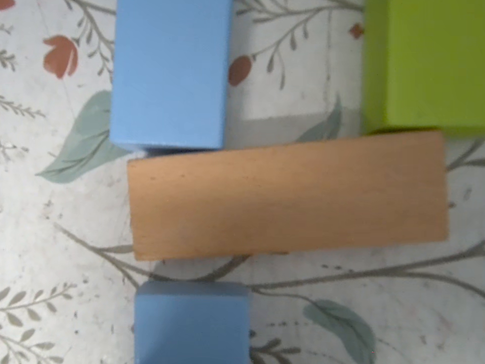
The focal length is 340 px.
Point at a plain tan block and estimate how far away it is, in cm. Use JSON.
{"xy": [348, 192], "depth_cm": 7.9}
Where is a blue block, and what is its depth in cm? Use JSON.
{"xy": [191, 323], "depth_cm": 8.3}
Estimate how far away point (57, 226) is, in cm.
10.1
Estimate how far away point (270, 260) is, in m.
0.096
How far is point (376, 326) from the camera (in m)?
0.094
